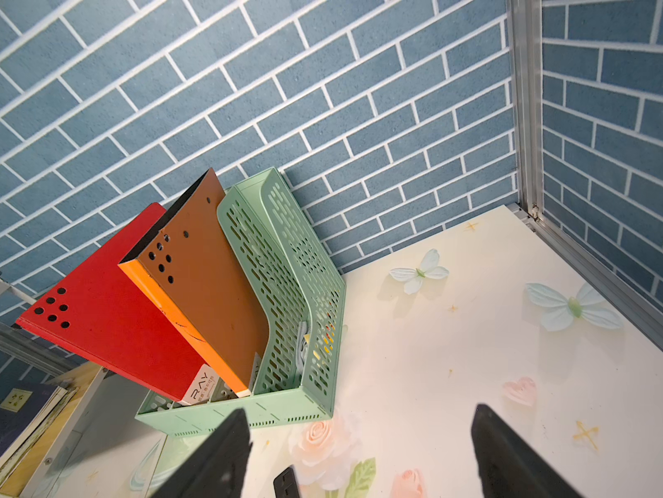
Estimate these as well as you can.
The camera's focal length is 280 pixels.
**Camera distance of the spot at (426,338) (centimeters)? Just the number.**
43.9

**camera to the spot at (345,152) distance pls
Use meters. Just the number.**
0.508

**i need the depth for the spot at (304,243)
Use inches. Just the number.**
19.2

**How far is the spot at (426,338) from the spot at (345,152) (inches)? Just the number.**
13.0

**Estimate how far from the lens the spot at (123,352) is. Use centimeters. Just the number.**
41.1

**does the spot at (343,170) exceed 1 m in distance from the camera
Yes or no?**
No.

